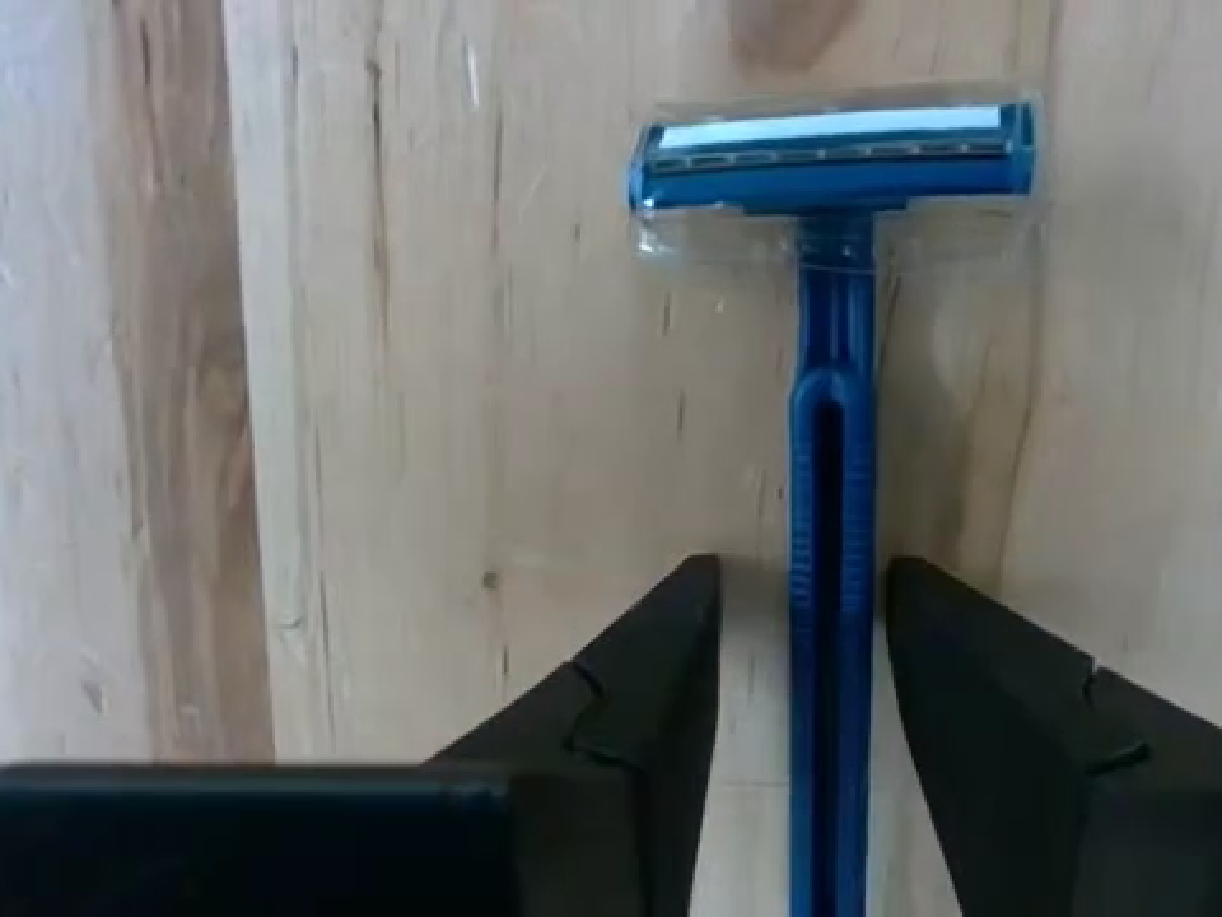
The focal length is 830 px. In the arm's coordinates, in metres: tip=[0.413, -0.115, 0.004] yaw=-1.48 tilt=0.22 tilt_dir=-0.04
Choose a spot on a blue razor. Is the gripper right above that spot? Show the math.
Blue razor: at (831, 513)
Spot straight below the gripper: (803, 608)
Gap right in the image ≈ 0.000 m
Gap up in the image ≈ 0.016 m
Image right, in the arm's axes = (cos(yaw), sin(yaw)) = (cos(-1.48), sin(-1.48)) = (0.091, -0.996)
Image up, in the arm's axes = (-sin(yaw), cos(yaw)) = (0.996, 0.091)
Move = gap right · image right + gap up · image up = 0.000 · (0.091, -0.996) + 0.016 · (0.996, 0.091) = (0.016, 0.001) m
Goal = tip + move = (0.413, -0.115) + (0.016, 0.001) = (0.429, -0.114) m
Length of the move = √(0.016² + 0.001²) = 0.016 m
Lined up (within 0.02 m)? 0.016 < 0.02, so yes
